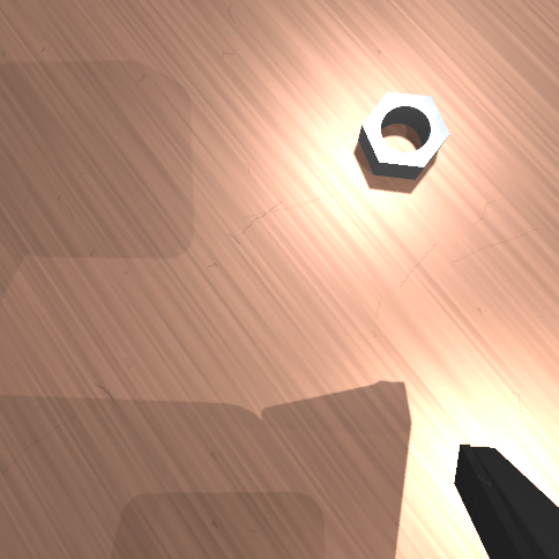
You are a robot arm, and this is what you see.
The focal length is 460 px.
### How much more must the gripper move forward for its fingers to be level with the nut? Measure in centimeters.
4.7 centimeters.

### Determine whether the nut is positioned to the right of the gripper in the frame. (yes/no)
Yes.

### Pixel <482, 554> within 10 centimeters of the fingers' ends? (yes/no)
Yes.

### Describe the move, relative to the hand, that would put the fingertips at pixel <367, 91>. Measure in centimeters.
Right: 3.8 centimeters, then up: 5.8 centimeters, then forward: 5.5 centimeters.

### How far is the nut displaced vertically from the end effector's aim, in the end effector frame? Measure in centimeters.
Up: 5.2 centimeters.

